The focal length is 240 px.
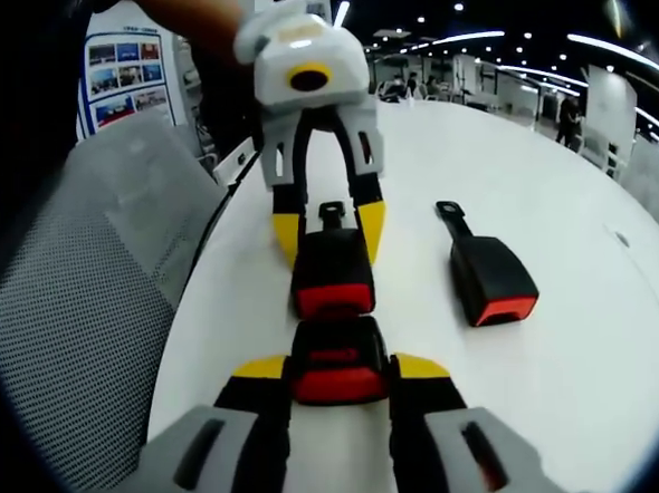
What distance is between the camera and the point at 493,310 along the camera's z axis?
0.377 feet

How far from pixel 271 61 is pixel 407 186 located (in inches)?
9.13

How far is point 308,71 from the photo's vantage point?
10.8 centimetres

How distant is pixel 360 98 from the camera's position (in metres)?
0.144

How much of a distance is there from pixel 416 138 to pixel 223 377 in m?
0.553

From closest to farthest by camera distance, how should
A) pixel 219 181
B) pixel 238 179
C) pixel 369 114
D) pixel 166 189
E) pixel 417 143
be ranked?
pixel 369 114 → pixel 166 189 → pixel 417 143 → pixel 219 181 → pixel 238 179

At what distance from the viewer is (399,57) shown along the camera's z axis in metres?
4.185

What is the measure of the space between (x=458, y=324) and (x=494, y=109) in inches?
250.95

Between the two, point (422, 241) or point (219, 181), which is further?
point (219, 181)

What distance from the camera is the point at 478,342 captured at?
12.0cm

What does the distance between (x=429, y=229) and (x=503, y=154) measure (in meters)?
0.403

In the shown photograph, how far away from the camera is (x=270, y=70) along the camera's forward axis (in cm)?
10.5

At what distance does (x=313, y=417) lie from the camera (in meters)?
0.103

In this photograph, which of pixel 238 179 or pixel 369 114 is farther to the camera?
pixel 238 179

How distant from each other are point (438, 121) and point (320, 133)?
17.15 inches

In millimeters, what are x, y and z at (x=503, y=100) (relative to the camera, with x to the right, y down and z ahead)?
(4166, -3589, 3696)

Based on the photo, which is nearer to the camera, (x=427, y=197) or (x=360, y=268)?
(x=360, y=268)

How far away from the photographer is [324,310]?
5.34 inches

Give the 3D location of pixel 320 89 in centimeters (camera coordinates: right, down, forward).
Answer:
(-0.6, -9.8, 12.3)

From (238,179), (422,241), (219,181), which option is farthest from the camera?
(238,179)

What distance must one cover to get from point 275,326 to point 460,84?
636.7cm

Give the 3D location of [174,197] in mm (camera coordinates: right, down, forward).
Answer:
(-184, -59, 234)

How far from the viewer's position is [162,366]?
12.8 centimetres
